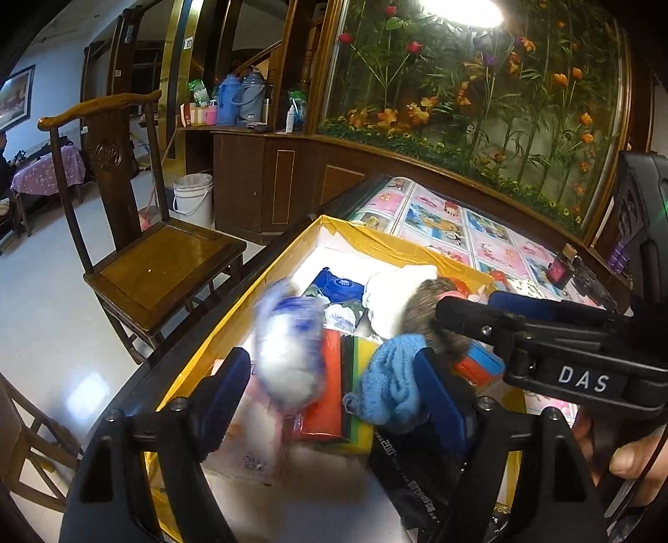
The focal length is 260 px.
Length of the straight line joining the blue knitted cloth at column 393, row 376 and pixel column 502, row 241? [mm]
554 mm
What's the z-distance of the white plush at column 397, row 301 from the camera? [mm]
198 mm
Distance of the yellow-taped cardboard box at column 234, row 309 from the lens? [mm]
168 mm
